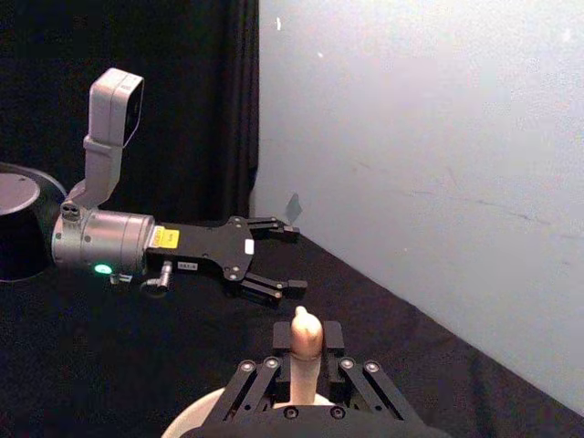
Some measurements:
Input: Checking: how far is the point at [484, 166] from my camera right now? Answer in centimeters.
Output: around 42.9 centimeters
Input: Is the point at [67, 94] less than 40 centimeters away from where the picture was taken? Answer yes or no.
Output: no
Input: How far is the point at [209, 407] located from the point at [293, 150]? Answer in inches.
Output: around 25.1 inches
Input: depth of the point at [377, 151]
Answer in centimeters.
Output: around 58.4 centimeters
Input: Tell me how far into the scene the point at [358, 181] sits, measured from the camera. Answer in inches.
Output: around 24.8 inches
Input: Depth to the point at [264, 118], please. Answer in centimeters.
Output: around 92.6 centimeters
